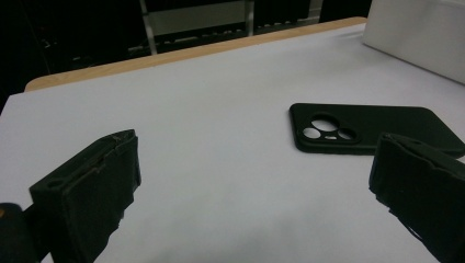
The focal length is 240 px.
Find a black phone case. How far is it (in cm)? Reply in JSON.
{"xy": [367, 128], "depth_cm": 24.8}
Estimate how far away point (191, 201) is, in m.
0.20
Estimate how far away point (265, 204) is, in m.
0.19
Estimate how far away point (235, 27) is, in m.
2.14
